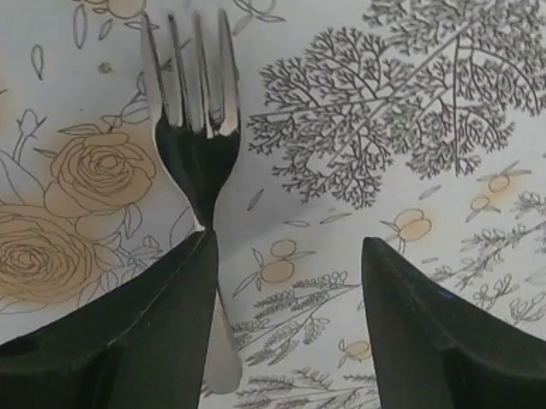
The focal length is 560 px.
### Work out whether pixel (374, 17) or pixel (239, 377) is the more distant one. Return JSON.
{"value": "pixel (239, 377)"}

### What's the camera depth reading for the fork at pixel (195, 140) in cm? Return JSON.
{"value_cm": 14.7}

### Please tell me the depth of pixel (447, 145) as seen from the camera. (in cm) Return JSON.
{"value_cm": 16.1}

### How far into the scene is pixel (328, 378), counting from the camera in cm? Return JSON.
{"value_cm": 23.7}

